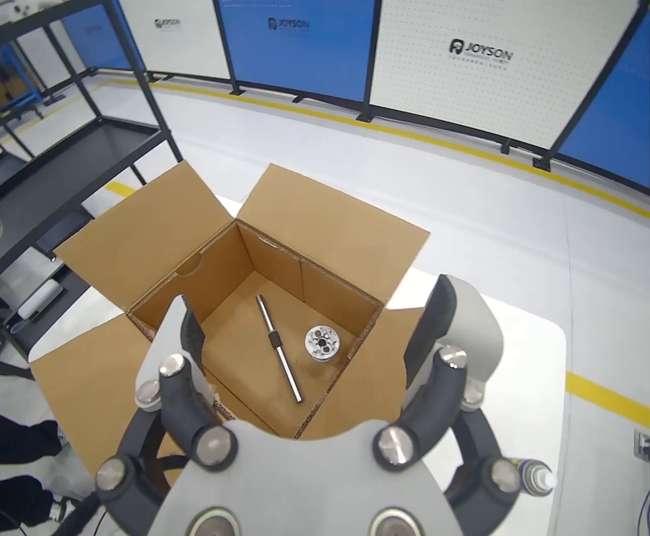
**Question:** I need the width of the disc.
**Answer:** Around 0.060 m.

**Question:** How long would a straight line from the box at column 315, row 213 to the disc at column 320, row 345 be?
**Answer:** Around 0.217 m.

**Question:** How far apart, point to point, are the rod at column 278, row 349 and the can at column 532, row 476?
**Answer:** Around 0.402 m.

